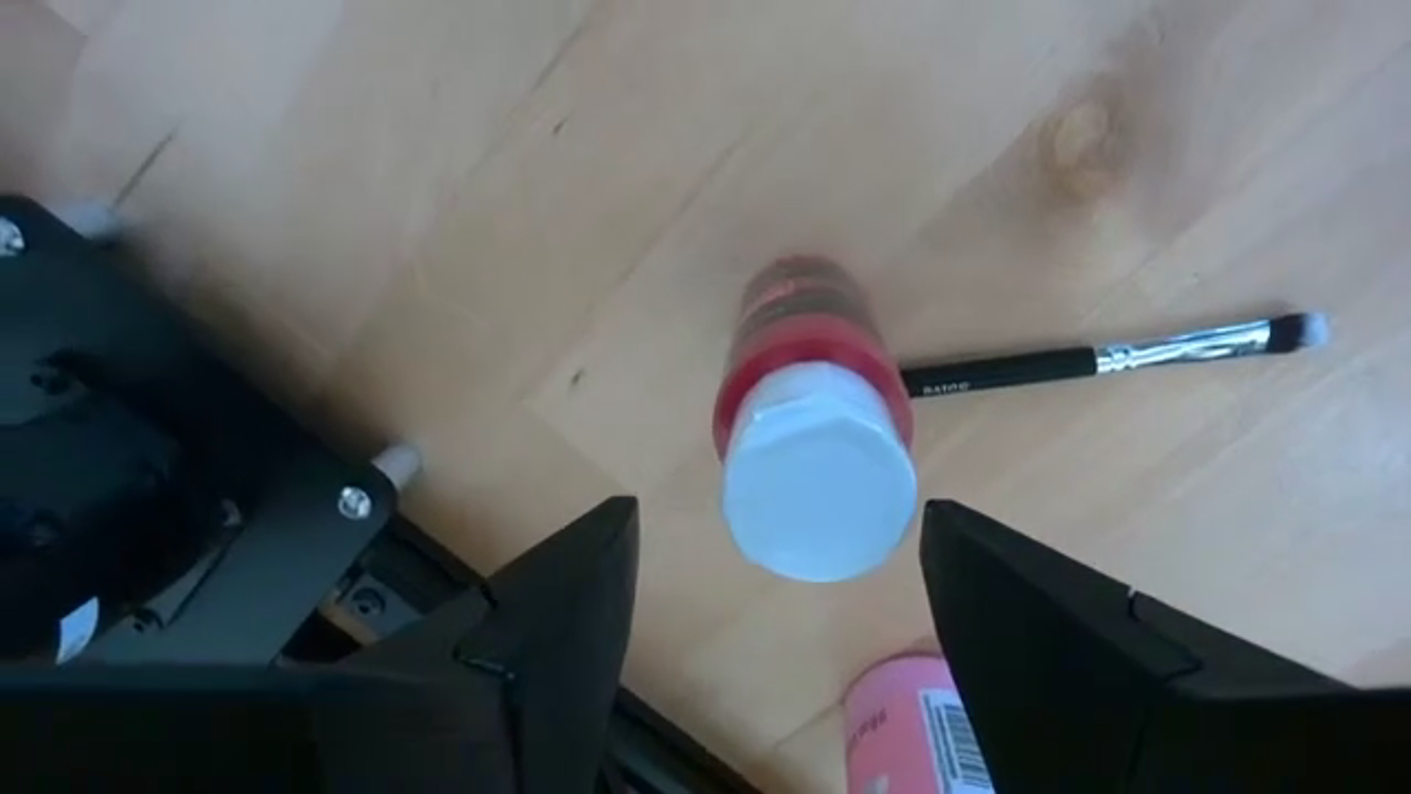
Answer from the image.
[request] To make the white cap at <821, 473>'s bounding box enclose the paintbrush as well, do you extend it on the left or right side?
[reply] Right
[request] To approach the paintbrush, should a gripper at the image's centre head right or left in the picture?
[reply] Right
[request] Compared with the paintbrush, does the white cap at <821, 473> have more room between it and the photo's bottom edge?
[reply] No
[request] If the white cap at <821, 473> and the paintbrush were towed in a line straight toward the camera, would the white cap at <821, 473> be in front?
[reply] Yes
